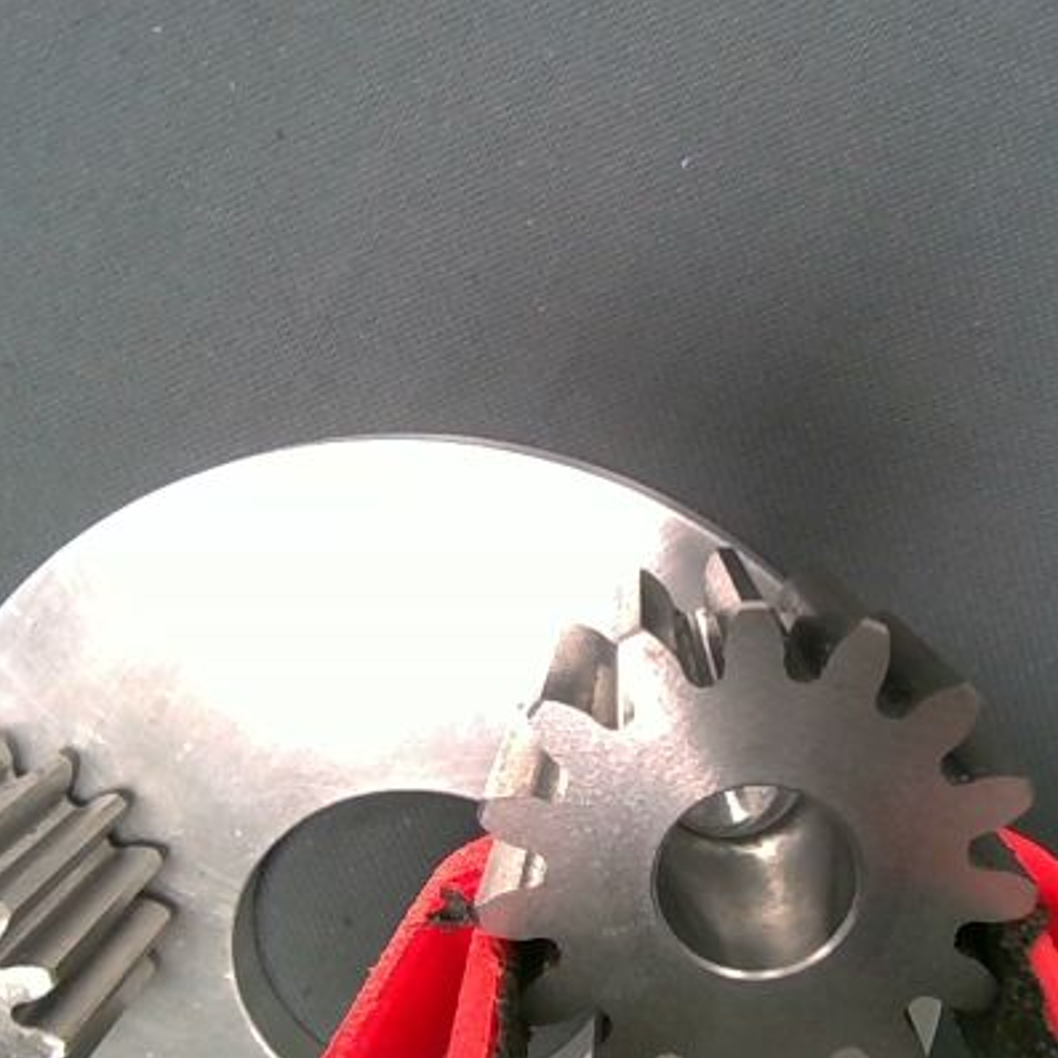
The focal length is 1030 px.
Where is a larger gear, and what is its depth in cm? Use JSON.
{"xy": [736, 814], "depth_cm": 9.2}
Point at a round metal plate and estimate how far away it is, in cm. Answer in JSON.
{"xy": [310, 627], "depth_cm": 12.4}
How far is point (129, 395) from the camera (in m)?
0.124
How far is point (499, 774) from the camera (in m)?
0.077
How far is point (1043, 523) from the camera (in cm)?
13.0
